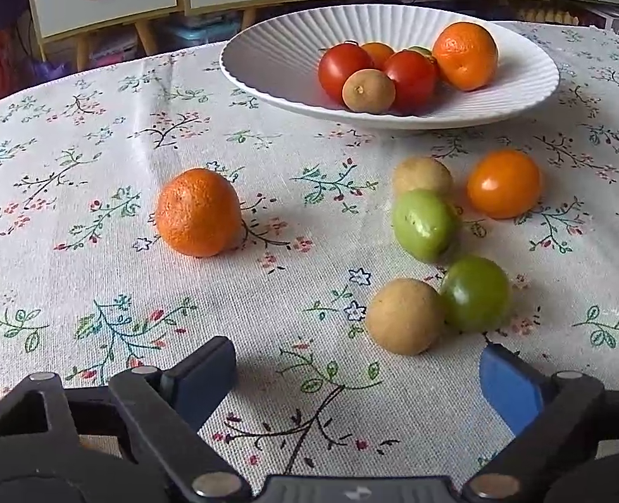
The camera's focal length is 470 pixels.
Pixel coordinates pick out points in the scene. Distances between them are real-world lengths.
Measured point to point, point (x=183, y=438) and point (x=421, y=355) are 4.1 inches apart.
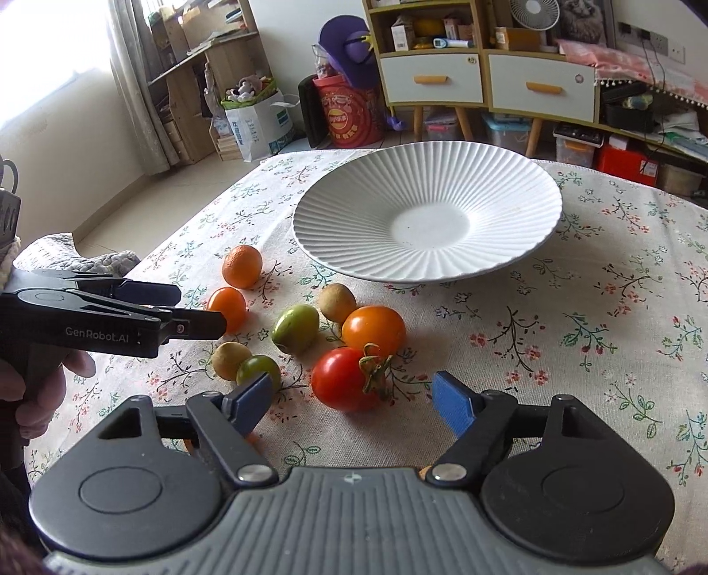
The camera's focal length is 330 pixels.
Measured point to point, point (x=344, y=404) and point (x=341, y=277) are 4.6 inches apart.
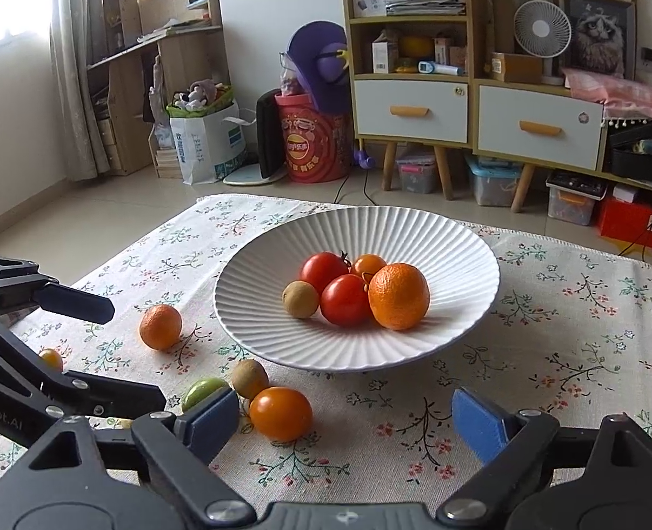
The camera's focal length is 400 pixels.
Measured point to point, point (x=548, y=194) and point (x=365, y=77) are 27.1 inches apart.
